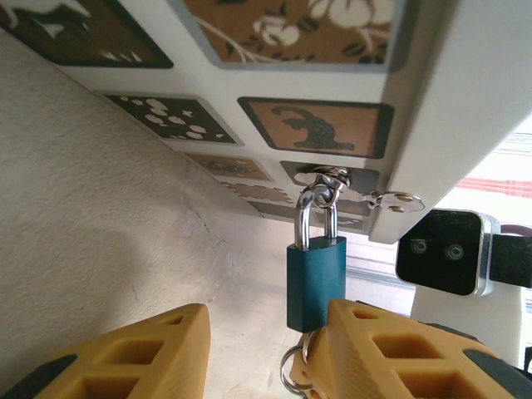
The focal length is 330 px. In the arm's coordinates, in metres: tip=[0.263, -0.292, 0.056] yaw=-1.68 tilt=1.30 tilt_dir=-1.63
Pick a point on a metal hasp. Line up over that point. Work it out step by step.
Metal hasp: pixel (332, 177)
Where the gripper would land: (141, 292)
Offset right in the image ≈ 0.017 m
Offset up in the image ≈ 0.039 m
Image right, in the arm's axes = (cos(yaw), sin(yaw)) = (cos(-1.68), sin(-1.68)) = (-0.109, -0.994)
Image up, in the arm's axes = (-sin(yaw), cos(yaw)) = (0.994, -0.109)
Move = offset right · image right + offset up · image up = 0.017 · (-0.109, -0.994) + 0.039 · (0.994, -0.109) = (0.037, -0.021) m
Target = tip + move = (0.263, -0.292) + (0.037, -0.021) = (0.300, -0.313) m
Distance to move = √(0.037² + (-0.021)²) = 0.043 m
Lined up before the move (within 0.02 m)? 0.043 ≥ 0.02, so no
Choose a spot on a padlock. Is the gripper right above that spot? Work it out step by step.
Padlock: pixel (316, 282)
Where the gripper would land: (141, 292)
Offset right in the image ≈ 0.009 m
Offset up in the image ≈ 0.010 m
Image right, in the arm's axes = (cos(yaw), sin(yaw)) = (cos(-1.68), sin(-1.68)) = (-0.109, -0.994)
Image up, in the arm's axes = (-sin(yaw), cos(yaw)) = (0.994, -0.109)
Move = offset right · image right + offset up · image up = 0.009 · (-0.109, -0.994) + 0.010 · (0.994, -0.109) = (0.009, -0.010) m
Target = tip + move = (0.263, -0.292) + (0.009, -0.010) = (0.272, -0.302) m
Distance to move = √(0.009² + (-0.010)²) = 0.013 m
Lined up (within 0.02 m)? 0.013 < 0.02, so yes
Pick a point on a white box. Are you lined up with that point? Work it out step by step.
White box: pixel (432, 108)
Where the gripper would land: (141, 292)
Offset right in the image ≈ -0.013 m, after correcting for the viewing angle (in raw pixels, the point is right of the landing spot)
Offset up in the image ≈ 0.062 m
Image right, in the arm's axes = (cos(yaw), sin(yaw)) = (cos(-1.68), sin(-1.68)) = (-0.109, -0.994)
Image up, in the arm's axes = (-sin(yaw), cos(yaw)) = (0.994, -0.109)
Move = offset right · image right + offset up · image up = -0.013 · (-0.109, -0.994) + 0.062 · (0.994, -0.109) = (0.063, 0.006) m
Target = tip + move = (0.263, -0.292) + (0.063, 0.006) = (0.326, -0.286) m
Distance to move = √(0.063² + 0.006²) = 0.063 m
Lined up (within 0.02 m)? 0.063 ≥ 0.02, so no
